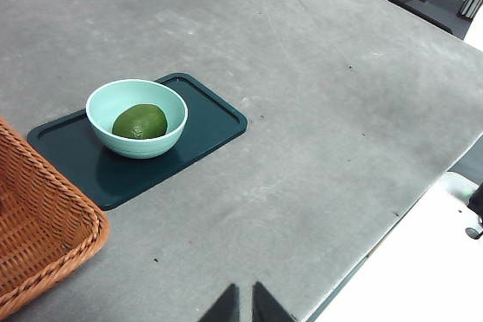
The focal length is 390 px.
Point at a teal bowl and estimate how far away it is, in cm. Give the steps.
Location: (137, 147)
Opposite edges: (89, 118), (187, 118)
Size in the image = 187 - 89 = 98 px
Actual size: about 11.8 cm
Depth = focal length * actual size / size in the image = 390 * 11.8 / 98 = 47.0 cm
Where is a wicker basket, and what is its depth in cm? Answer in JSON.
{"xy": [23, 243], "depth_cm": 40.1}
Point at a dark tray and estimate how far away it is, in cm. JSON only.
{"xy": [215, 121], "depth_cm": 58.1}
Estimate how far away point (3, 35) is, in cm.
63.3
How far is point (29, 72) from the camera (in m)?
0.58
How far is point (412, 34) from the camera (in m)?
0.90
